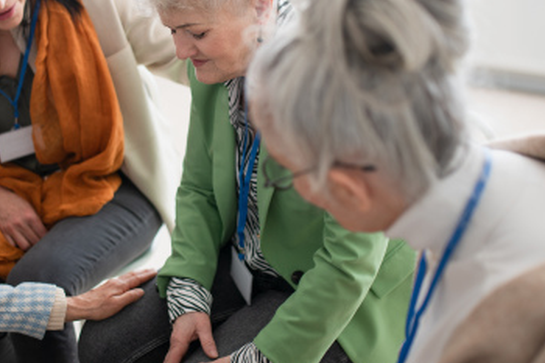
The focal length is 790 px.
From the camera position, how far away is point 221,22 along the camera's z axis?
1369 millimetres

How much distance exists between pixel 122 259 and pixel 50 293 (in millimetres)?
314

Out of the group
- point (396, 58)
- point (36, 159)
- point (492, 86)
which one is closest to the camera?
point (396, 58)

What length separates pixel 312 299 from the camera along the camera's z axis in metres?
1.30

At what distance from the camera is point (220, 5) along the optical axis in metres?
1.36

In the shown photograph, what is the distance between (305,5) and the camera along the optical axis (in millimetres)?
800

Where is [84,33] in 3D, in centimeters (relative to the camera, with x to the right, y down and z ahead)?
(-44, -34, 180)

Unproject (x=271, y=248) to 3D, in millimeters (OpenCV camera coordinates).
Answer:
(-2, 120, 1438)

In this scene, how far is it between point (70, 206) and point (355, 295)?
0.75 m

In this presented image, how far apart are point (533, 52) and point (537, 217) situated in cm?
365

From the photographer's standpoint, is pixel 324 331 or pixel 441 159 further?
pixel 324 331

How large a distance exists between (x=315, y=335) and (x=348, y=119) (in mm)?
616

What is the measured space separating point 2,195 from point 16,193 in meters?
0.03

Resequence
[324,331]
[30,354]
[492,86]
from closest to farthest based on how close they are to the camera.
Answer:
[492,86] < [324,331] < [30,354]

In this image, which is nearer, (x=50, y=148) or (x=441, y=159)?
(x=441, y=159)

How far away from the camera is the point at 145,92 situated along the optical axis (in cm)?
193

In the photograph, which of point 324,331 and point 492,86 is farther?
point 324,331

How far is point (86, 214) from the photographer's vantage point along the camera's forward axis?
176 cm

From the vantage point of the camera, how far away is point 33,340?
1.59 meters

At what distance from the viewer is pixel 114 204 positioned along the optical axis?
1812 millimetres

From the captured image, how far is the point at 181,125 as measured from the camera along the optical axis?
3905 millimetres

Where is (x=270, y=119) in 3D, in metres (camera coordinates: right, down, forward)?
(0.00, -0.07, 0.84)

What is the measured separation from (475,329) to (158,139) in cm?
124
